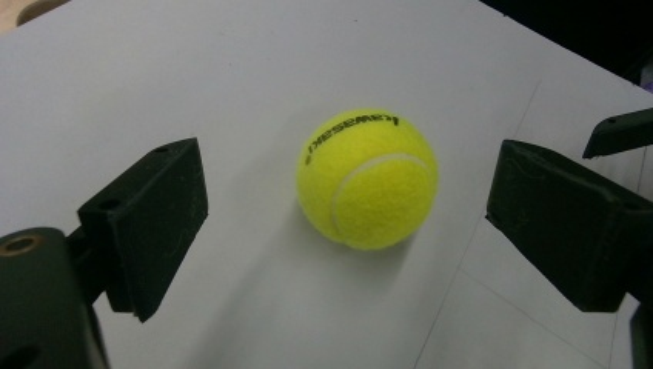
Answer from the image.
Please report the distance between the lens and pixel (265, 200).
Answer:
about 18.4 cm
Between pixel (288, 200) and pixel (436, 242), how far is it?
Answer:
about 8.8 cm
distance camera pixel (436, 242)
Answer:
about 19.2 cm
Estimate the camera's range to pixel (561, 334).
Answer:
about 18.1 cm
